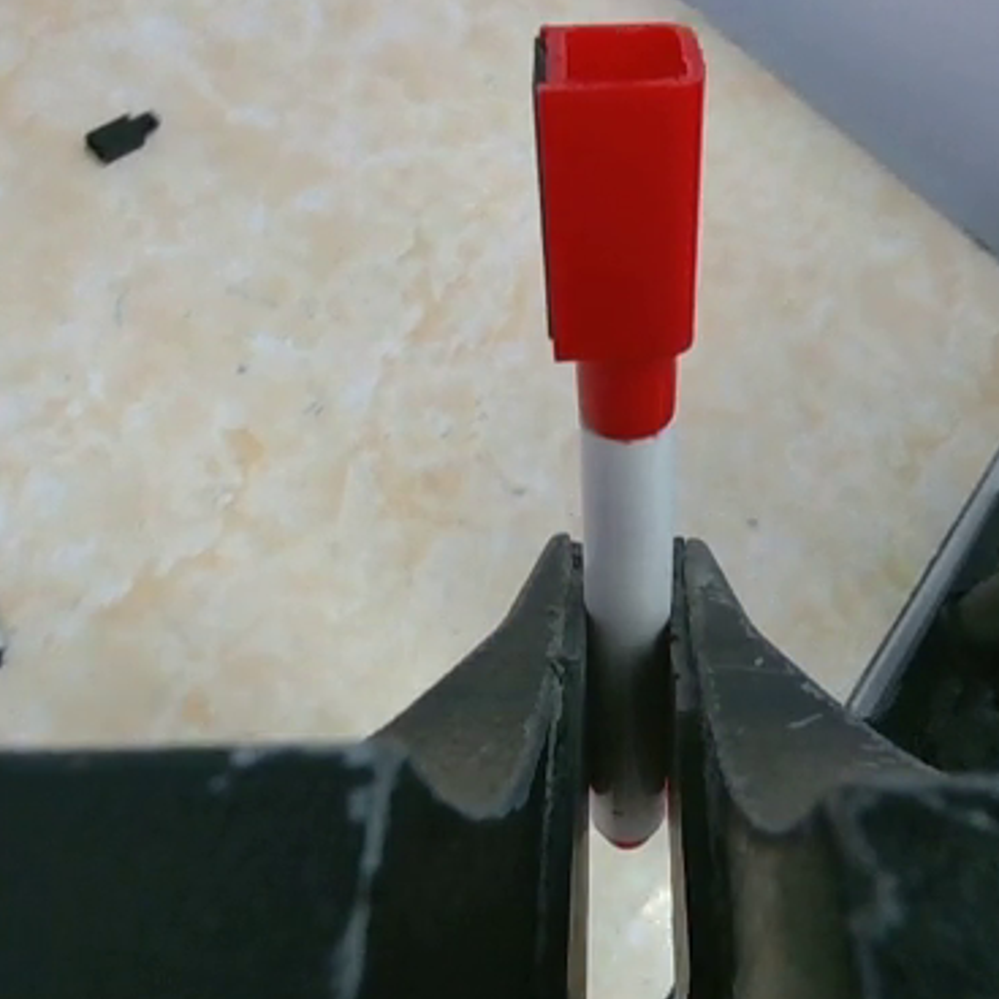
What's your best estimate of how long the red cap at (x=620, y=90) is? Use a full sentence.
Taking its longest dimension, the red cap at (x=620, y=90) measures about 3.3 cm.
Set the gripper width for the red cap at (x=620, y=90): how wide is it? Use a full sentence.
Side to side, the width of the red cap at (x=620, y=90) is about 1.1 cm.
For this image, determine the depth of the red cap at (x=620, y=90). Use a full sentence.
The red cap at (x=620, y=90) appears at a camera distance of 7.0 cm.
